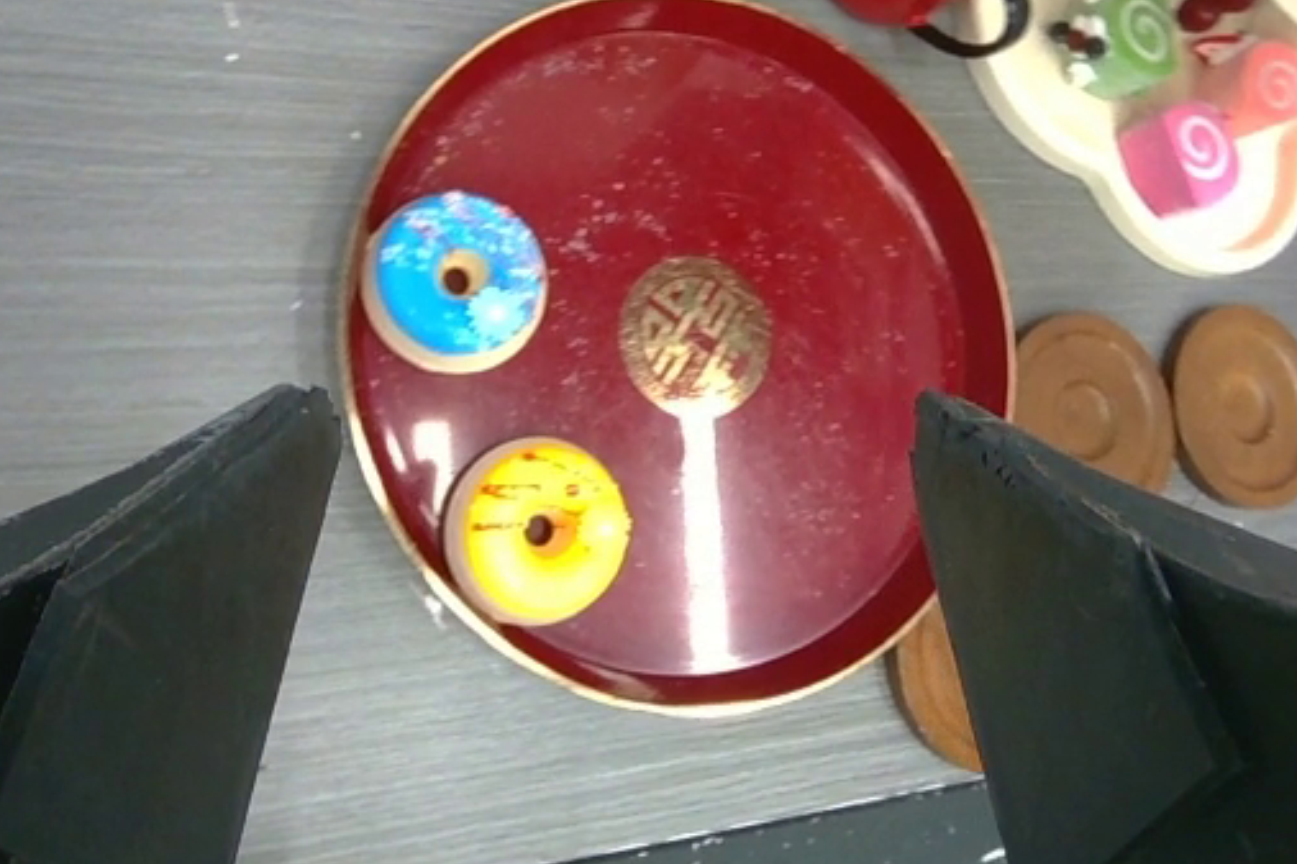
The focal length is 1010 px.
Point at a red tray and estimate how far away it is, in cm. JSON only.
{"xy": [844, 255], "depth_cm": 47.1}
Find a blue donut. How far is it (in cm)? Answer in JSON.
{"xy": [454, 283], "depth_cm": 39.5}
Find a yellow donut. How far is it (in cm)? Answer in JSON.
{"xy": [539, 529], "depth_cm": 39.4}
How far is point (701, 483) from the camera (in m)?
0.42
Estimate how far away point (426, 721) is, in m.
0.38
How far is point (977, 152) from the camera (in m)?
0.52
